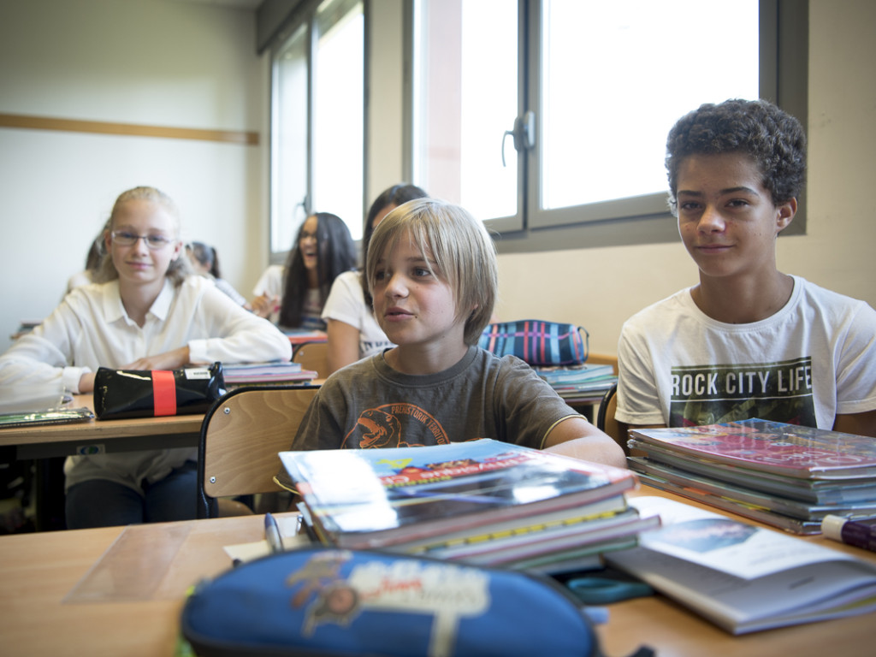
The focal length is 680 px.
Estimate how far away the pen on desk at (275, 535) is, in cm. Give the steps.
Opposite edges: (266, 513), (277, 552)
Actual span ≈ 4.1 cm
Apparent span = √((277 - 266)² + (552 - 513)²) = 41 px
Distance from the camera = focal length × actual span / apparent span = 680 × 4.1 / 41 = 68.0 cm
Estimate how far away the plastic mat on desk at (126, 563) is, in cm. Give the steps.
Opposite edges: (63, 601), (190, 524)
Actual span ≈ 14.7 cm
Apparent span = √((190 - 63)² + (601 - 524)²) = 149 px
Distance from the camera = focal length × actual span / apparent span = 680 × 14.7 / 149 = 67.1 cm
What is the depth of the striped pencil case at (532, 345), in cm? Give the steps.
Opposite edges: (478, 343), (587, 343)
Actual span ≈ 36.5 cm
Apparent span = 587 - 478 = 109 px
Distance from the camera = focal length × actual span / apparent span = 680 × 36.5 / 109 = 227.7 cm
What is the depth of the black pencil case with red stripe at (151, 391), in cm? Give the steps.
Opposite edges: (93, 394), (225, 388)
Actual span ≈ 31.5 cm
Apparent span = √((225 - 93)² + (394 - 388)²) = 132 px
Distance from the camera = focal length × actual span / apparent span = 680 × 31.5 / 132 = 162.3 cm
